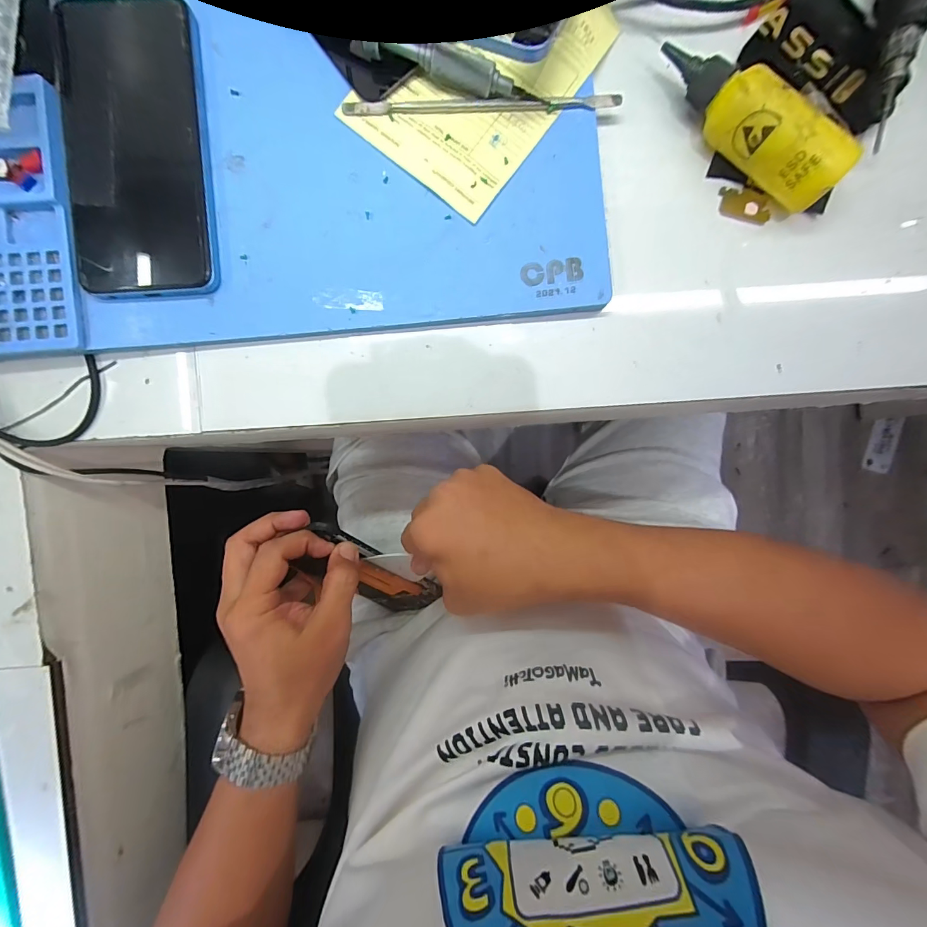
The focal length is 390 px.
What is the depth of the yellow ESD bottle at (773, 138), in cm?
22.7
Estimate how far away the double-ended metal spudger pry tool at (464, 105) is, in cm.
23.2
